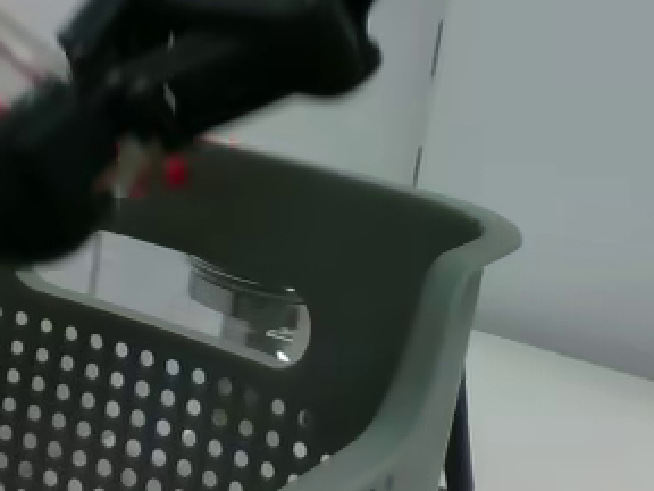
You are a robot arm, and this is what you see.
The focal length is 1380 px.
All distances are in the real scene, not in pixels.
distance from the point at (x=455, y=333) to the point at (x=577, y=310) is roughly 65.9 cm
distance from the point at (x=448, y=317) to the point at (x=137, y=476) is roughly 18.3 cm
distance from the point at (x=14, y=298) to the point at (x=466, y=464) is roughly 23.2 cm
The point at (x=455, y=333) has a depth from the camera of 32.1 cm.
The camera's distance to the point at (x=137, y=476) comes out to 45.5 cm.
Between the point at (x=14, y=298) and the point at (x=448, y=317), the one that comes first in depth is the point at (x=448, y=317).
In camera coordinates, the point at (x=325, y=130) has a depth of 84.5 cm.
